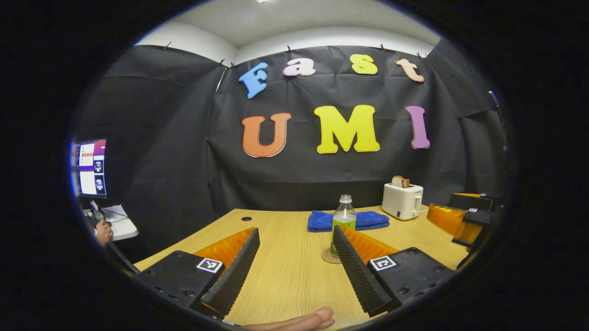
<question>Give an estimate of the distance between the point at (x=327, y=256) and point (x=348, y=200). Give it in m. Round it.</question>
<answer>0.18 m</answer>
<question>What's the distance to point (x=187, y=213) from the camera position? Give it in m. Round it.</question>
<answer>0.63 m</answer>
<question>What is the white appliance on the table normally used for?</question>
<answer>Toasting bread</answer>
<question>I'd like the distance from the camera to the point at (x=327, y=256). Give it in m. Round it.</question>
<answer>0.30 m</answer>
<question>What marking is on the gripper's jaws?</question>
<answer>Each jaw has a black-and-white square marker on it.</answer>
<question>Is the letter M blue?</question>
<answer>No, the letter M is yellow.</answer>
